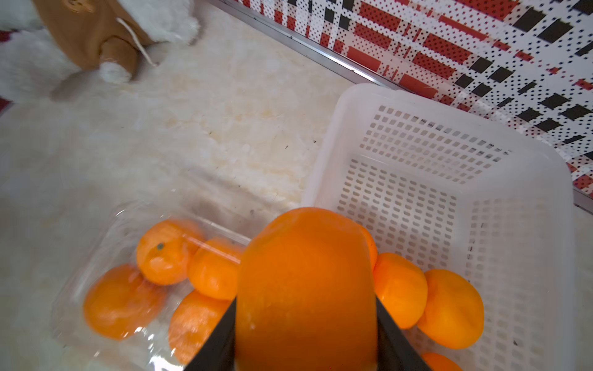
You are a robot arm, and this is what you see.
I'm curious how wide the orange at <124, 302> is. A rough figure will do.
3 inches

